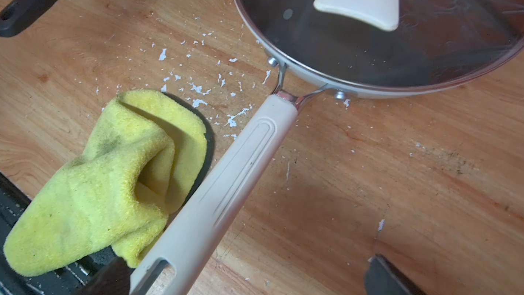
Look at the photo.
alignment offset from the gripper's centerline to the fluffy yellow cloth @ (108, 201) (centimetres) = 12 left, 6 down
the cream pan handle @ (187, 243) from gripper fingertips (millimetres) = 65
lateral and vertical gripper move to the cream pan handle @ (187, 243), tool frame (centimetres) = 4 left, 3 down
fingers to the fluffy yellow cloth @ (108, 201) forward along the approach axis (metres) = 0.10
